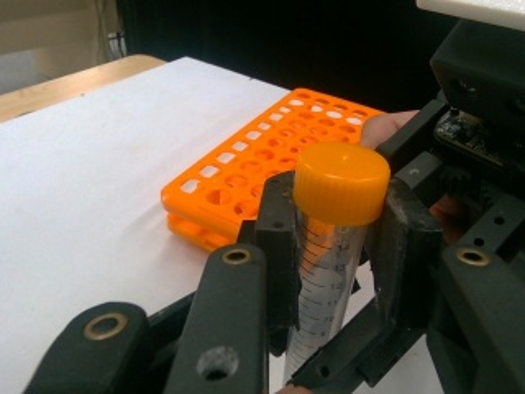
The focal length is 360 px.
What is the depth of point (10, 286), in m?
0.228
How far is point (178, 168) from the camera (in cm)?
34.8
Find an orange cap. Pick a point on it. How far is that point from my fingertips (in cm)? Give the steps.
Where the fingertips would meet: at (326, 203), depth ≈ 11.2 cm
Orange cap: at (342, 181), depth ≈ 8.3 cm
Forward = object depth - fingertip depth = 8.3 - 11.2 = -2.9 cm
Right of the fingertips ≈ 0.1 cm
Down from the fingertips ≈ -0.6 cm
Straight-line distance = sqrt(forward^2 + right^2 + down^2) = sqrt((-2.9)^2 + 0.1^2 + (-0.6)^2) = 3.0 cm
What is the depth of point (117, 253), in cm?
26.0
